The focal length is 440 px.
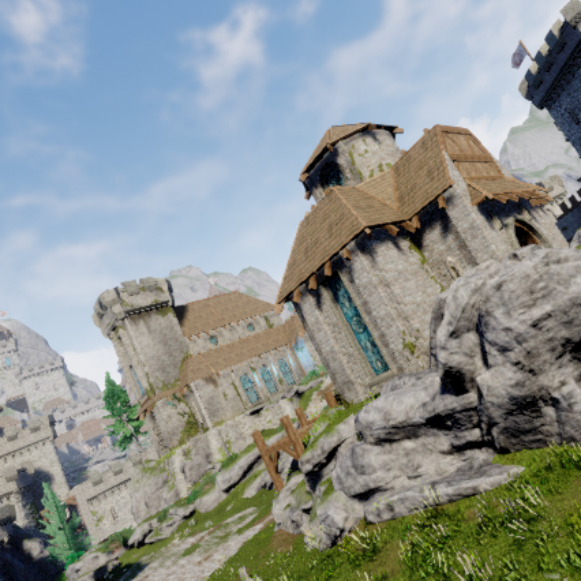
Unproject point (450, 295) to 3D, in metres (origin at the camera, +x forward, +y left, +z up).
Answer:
(13.22, -5.07, -0.15)

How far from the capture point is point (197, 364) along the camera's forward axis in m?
54.7

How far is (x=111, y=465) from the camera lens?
243ft

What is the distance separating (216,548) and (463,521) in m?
20.5

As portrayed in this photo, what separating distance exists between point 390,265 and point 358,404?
6.33 m

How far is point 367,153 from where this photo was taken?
2162cm

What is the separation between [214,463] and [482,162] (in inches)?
1622

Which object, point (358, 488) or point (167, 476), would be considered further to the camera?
point (167, 476)

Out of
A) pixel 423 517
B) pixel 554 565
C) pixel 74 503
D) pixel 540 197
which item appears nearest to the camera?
pixel 554 565

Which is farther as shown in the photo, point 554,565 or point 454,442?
point 454,442

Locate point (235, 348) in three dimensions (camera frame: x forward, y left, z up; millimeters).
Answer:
(58428, 6823, -7427)

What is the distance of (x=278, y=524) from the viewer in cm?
2218

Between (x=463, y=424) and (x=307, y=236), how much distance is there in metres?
11.3

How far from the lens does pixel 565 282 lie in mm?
10288

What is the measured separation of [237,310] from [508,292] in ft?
182

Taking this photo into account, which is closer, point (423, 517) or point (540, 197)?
point (423, 517)

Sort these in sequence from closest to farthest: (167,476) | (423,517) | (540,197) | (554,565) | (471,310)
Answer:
(554,565) → (471,310) → (423,517) → (540,197) → (167,476)

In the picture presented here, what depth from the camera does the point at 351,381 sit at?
63.3 ft

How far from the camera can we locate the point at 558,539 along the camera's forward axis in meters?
9.00

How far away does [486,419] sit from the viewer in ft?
40.4

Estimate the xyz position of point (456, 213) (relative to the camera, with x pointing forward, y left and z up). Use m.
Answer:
(16.90, -6.76, 3.14)

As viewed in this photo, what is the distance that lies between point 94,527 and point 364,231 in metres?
72.1

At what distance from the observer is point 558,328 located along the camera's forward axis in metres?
10.6
